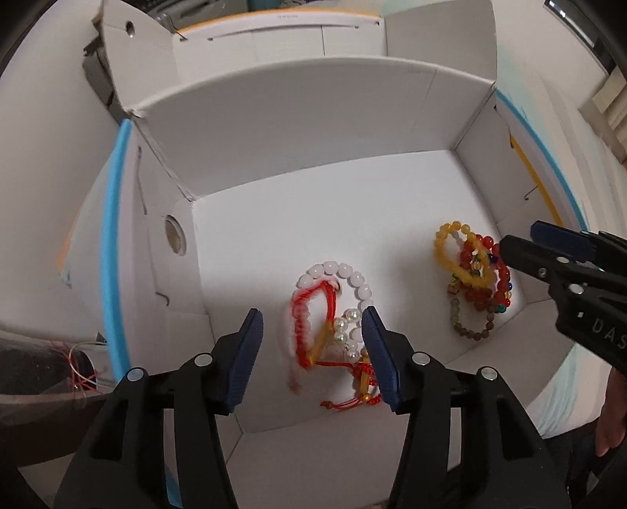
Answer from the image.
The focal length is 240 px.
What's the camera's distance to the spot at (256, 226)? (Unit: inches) 8.2 inches
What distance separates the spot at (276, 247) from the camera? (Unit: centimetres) 20.3 centimetres
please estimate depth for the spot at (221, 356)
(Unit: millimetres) 78 millimetres
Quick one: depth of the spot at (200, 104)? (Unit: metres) 0.122 metres
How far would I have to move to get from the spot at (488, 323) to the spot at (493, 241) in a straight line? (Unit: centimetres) 8.5 centimetres
